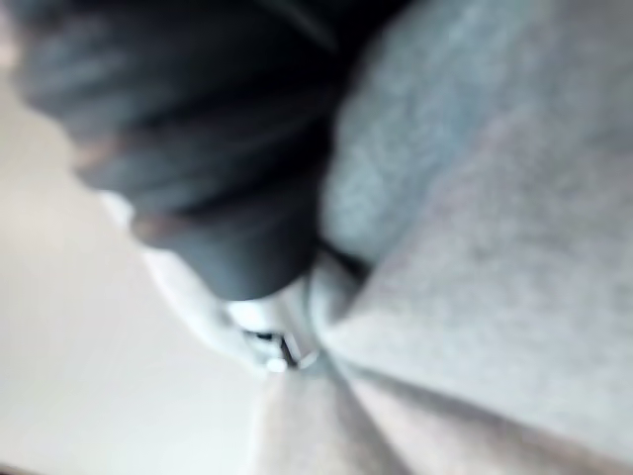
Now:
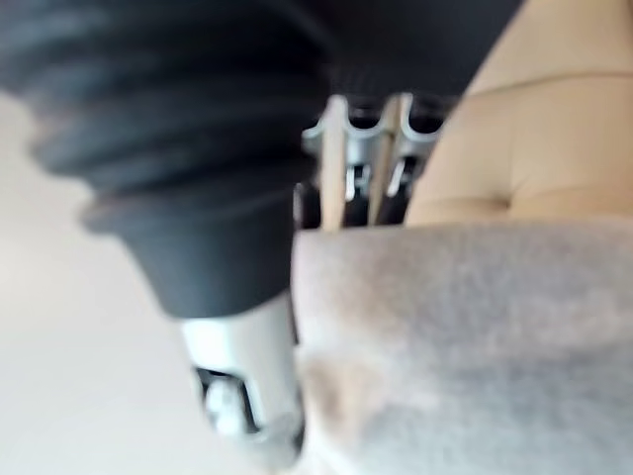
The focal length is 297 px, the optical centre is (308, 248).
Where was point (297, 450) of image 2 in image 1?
moved
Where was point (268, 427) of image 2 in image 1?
moved
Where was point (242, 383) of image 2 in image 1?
moved
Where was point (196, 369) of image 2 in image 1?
on the gripper
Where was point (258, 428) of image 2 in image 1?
moved
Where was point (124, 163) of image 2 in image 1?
on the gripper
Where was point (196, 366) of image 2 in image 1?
on the gripper
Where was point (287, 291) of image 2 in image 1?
on the gripper
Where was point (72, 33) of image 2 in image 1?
on the gripper
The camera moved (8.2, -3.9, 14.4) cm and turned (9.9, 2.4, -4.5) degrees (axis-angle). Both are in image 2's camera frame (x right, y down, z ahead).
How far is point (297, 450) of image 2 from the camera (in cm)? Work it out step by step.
Match in image 1: it moved, so can't triangulate
Estimated depth ≈ 8.4 cm
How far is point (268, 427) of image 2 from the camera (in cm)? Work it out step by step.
Match in image 1: it moved, so can't triangulate
Estimated depth ≈ 7.6 cm
